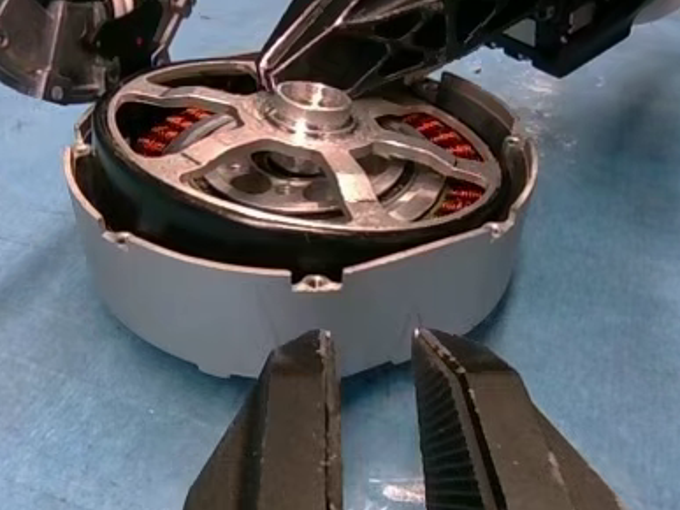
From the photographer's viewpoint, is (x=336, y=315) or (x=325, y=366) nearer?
(x=325, y=366)

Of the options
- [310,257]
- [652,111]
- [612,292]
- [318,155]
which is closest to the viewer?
[310,257]

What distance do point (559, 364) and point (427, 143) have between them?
0.052 metres

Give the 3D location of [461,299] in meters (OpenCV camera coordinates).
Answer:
(0.022, 0.008, 0.126)

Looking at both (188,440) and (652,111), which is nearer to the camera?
(188,440)

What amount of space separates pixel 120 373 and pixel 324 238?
0.170 ft

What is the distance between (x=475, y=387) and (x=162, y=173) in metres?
0.067

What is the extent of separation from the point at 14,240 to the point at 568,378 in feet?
0.420

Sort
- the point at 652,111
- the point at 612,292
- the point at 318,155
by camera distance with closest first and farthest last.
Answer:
the point at 318,155 → the point at 612,292 → the point at 652,111

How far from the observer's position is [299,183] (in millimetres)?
133

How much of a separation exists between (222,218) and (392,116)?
0.182 ft

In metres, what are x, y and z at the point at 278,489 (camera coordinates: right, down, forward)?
(-0.006, 0.022, 0.064)

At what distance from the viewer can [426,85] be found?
0.168m

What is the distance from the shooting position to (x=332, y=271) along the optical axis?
0.368 feet

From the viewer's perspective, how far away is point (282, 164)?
13.6cm

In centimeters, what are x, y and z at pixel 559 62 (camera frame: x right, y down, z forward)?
(5.2, -4.5, 16.8)

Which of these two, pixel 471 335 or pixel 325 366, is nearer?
pixel 325 366

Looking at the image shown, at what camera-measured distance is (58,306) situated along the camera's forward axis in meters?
0.145

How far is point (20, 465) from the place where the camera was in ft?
0.371

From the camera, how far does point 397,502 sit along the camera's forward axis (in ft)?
0.360

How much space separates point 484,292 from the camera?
5.15 inches

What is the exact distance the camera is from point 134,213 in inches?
4.72

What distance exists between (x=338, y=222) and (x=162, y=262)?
3.2 centimetres
